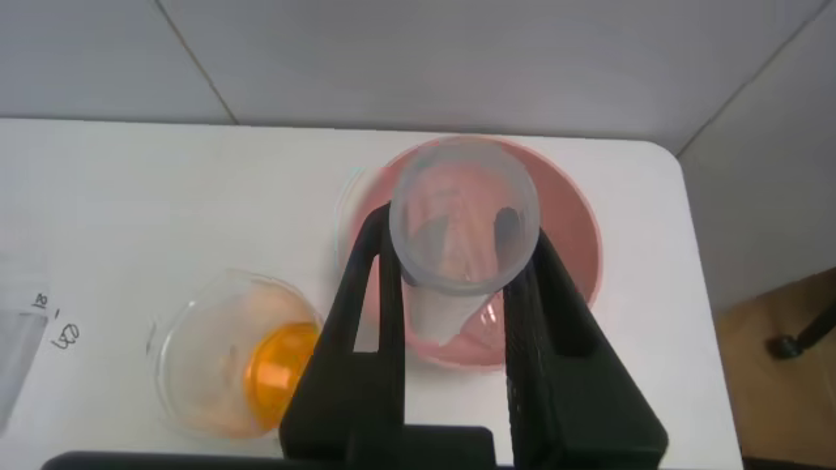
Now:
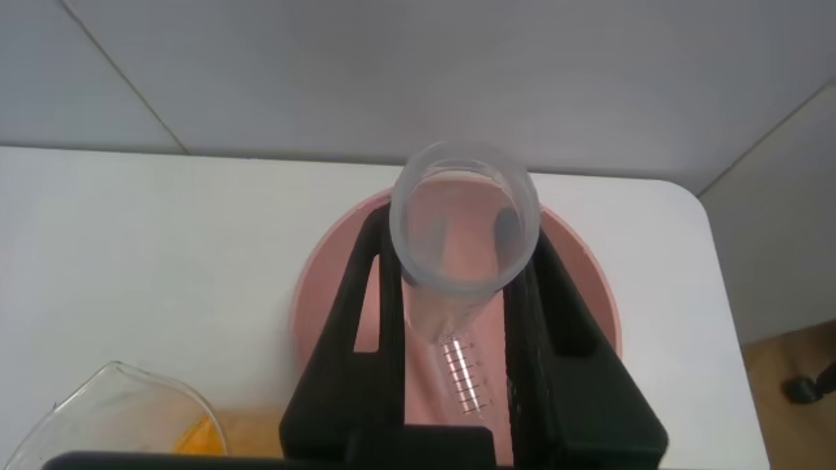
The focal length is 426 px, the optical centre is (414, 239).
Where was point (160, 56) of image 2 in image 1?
[226, 38]
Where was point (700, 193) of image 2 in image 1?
[680, 153]
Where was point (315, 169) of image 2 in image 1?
[348, 134]
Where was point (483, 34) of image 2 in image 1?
[495, 17]
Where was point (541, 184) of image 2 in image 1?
[542, 145]
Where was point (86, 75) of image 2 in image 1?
[161, 55]
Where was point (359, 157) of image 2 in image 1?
[386, 124]
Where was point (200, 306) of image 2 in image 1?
[259, 248]
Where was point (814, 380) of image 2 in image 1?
[795, 337]
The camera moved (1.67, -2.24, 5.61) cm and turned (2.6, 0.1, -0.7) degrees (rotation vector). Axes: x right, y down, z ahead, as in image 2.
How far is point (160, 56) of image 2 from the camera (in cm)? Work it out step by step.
In image 1: (226, 38)
Lens distortion: small
With the camera's turn undone = (226, 38) rotated by (-2.6, -0.1, 0.7) degrees = (231, 59)
Parallax in x = 231 - 160 = 71 px
Pixels from centre = 231 - 414 = -183 px
Depth = (focal length * move right - pixels from centre * move ahead) / parallax = (426 * 1.67 - (-183) * 5.61) / 71 = (711.42 - (-1026.63)) / 71 = 1738.05 / 71 = 24.5 cm
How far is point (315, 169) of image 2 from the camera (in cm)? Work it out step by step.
In image 1: (348, 134)
Lens distortion: small
With the camera's turn undone = (348, 134) rotated by (-2.6, -0.1, 0.7) degrees = (349, 153)
Parallax in x = 349 - 315 = 34 px
Pixels from centre = 349 - 414 = -65 px
Depth = (focal length * move right - pixels from centre * move ahead) / parallax = (426 * 1.67 - (-65) * 5.61) / 34 = (711.42 - (-364.65)) / 34 = 1076.07 / 34 = 31.6 cm
